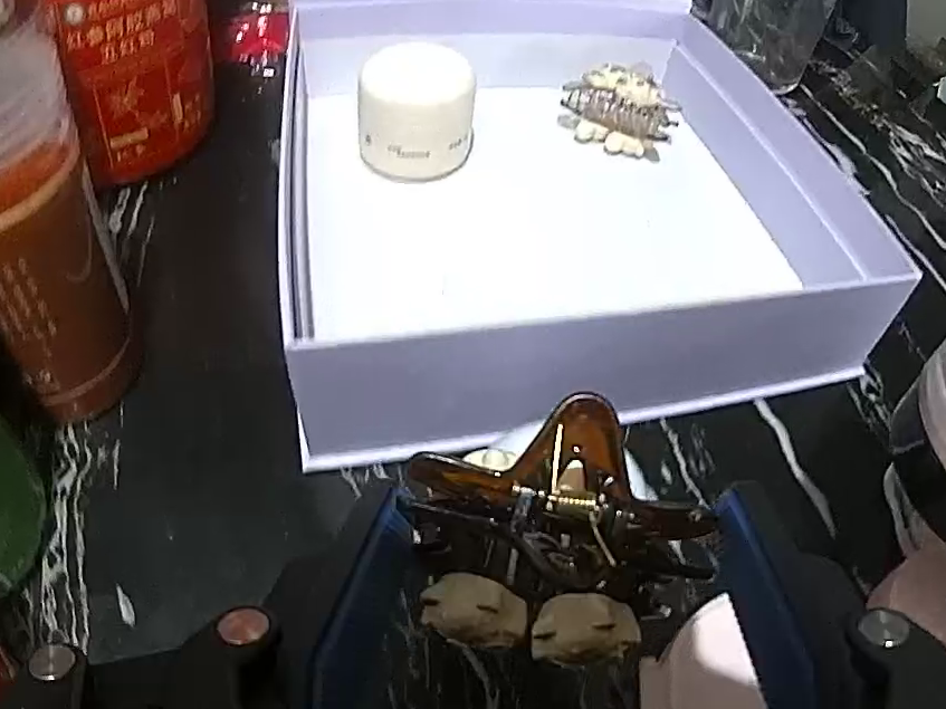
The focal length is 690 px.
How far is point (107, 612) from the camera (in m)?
0.156
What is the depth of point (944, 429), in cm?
13.9
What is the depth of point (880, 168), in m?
0.409
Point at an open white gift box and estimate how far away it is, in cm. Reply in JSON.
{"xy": [589, 354], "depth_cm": 20.4}
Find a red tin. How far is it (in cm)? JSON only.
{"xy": [114, 8], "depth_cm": 21.2}
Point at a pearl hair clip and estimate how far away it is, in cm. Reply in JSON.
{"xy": [617, 105], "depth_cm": 32.9}
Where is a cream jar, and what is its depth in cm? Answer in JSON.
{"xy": [418, 111], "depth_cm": 27.6}
